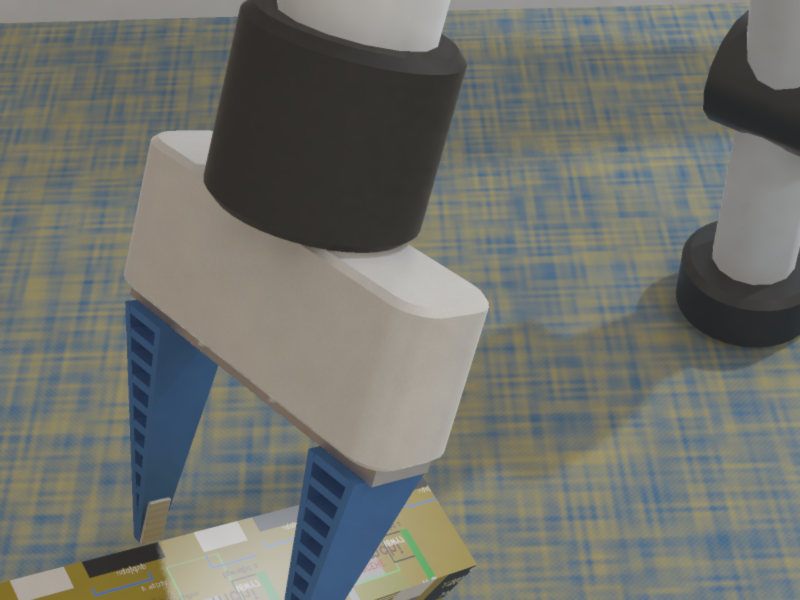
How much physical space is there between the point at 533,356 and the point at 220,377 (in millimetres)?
168

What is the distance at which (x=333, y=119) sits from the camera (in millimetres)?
360

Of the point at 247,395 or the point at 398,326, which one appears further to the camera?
the point at 247,395

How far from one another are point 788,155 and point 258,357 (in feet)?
1.274

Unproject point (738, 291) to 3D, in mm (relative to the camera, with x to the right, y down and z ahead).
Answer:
(178, -4, 755)

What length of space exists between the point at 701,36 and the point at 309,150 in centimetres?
68.8

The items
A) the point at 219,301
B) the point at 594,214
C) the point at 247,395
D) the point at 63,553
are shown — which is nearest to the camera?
the point at 219,301

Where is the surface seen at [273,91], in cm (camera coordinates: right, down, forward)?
(-3.2, -5.3, 36.3)

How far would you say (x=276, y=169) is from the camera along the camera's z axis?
368 millimetres

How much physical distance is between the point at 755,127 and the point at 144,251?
14.39 inches

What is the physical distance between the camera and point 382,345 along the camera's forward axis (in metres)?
0.363

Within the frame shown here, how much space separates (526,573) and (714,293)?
19.1 cm

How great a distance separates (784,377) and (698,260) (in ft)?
0.252

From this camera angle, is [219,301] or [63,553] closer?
[219,301]

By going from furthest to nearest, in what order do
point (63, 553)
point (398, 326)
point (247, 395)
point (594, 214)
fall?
1. point (594, 214)
2. point (247, 395)
3. point (63, 553)
4. point (398, 326)

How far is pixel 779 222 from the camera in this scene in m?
0.729

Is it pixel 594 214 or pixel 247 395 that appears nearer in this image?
pixel 247 395

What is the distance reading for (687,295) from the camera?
2.546 ft

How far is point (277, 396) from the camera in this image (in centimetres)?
39.4

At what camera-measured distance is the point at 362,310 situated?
1.204 ft

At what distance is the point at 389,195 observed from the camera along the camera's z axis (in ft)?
1.228

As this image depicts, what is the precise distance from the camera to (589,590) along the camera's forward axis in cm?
66.1

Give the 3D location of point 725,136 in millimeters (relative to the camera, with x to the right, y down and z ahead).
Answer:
(207, -104, 911)
